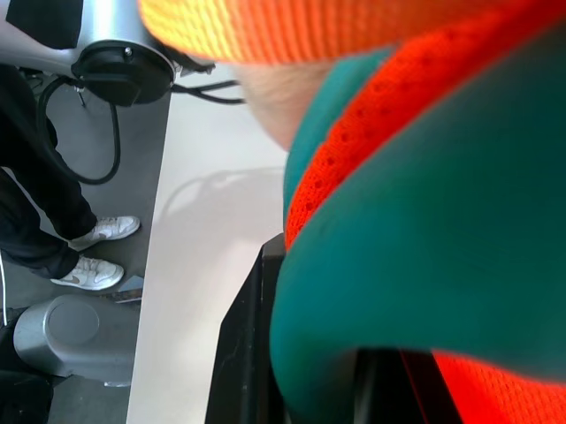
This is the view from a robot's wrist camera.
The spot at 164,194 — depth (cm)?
Depth: 36.8 centimeters.

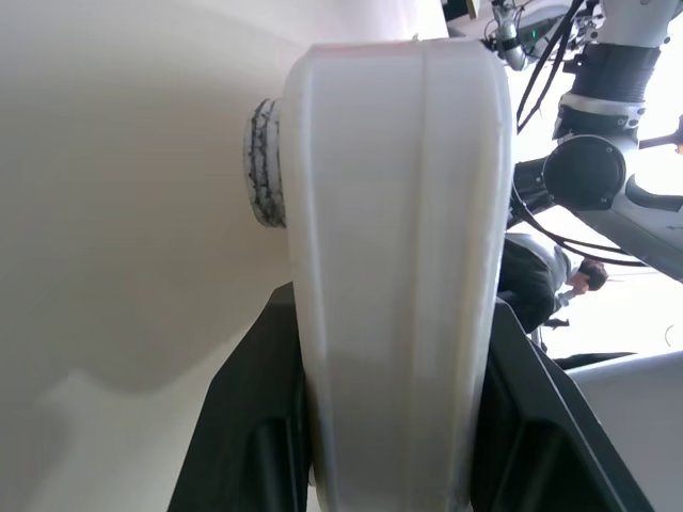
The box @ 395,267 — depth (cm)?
Depth: 5.6 centimeters.

